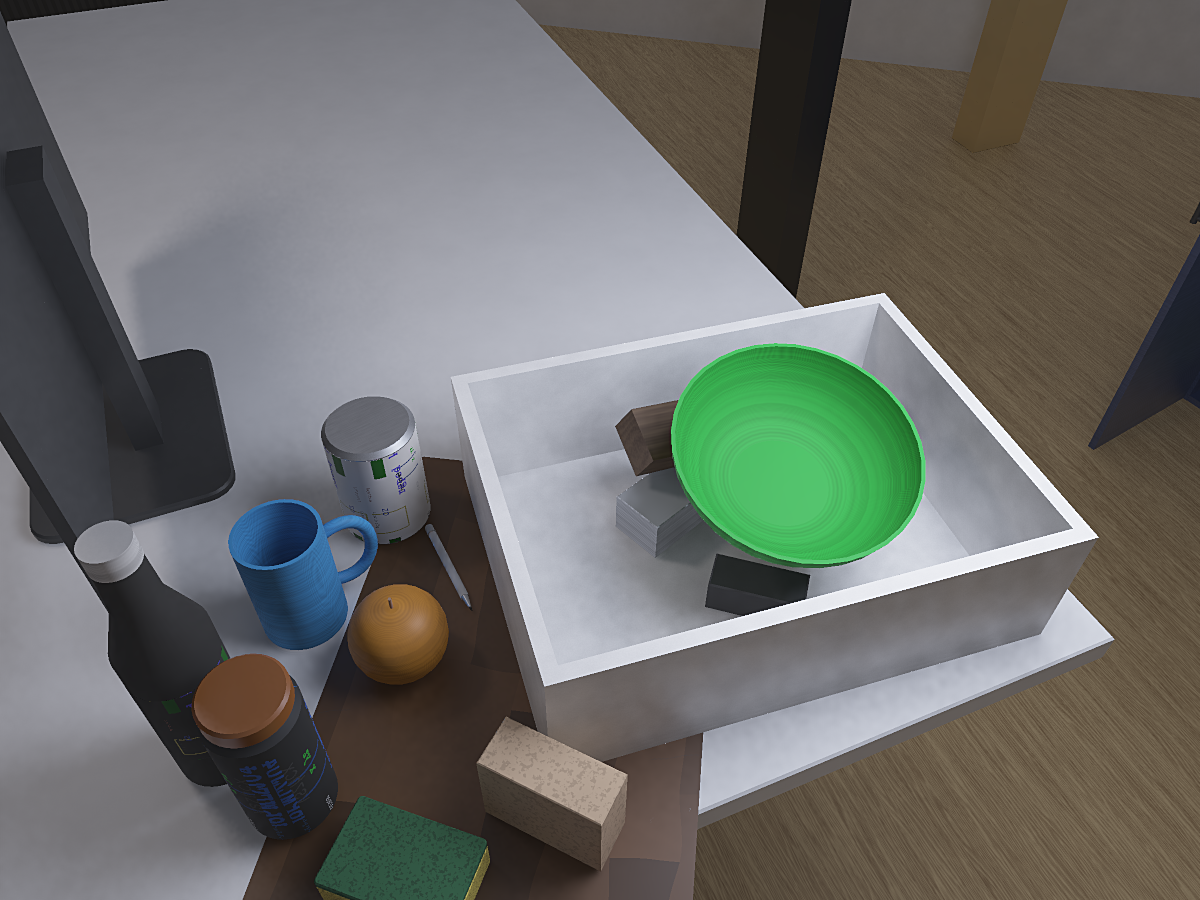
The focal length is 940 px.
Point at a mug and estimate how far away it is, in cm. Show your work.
Location: (302, 584)
Edges: (228, 539), (344, 593)
Size in pixels = sqrt((344 - 228)^2 + (593 - 539)^2) = 128 px
True size ≈ 9.5 cm
Distance from the camera = focal length * true size / size in pixels = 940 * 9.5 / 128 = 69.8 cm
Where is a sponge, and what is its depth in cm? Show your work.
Location: (401, 858)
Edges: (334, 844), (475, 894)
Size in pixels = sqrt((475 - 334)^2 + (894 - 844)^2) = 150 px
True size ≈ 9.5 cm
Distance from the camera = focal length * true size / size in pixels = 940 * 9.5 / 150 = 59.5 cm
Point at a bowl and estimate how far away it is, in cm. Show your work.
Location: (797, 455)
Edges: (672, 455), (923, 455)
Size in pixels = 923 - 672 = 251 px
True size ≈ 18.9 cm
Distance from the camera = focal length * true size / size in pixels = 940 * 18.9 / 251 = 70.8 cm
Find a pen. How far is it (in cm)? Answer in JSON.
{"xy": [448, 564], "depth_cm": 78.0}
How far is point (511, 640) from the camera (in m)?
0.737
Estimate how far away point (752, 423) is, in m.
0.768
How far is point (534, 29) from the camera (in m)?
1.583
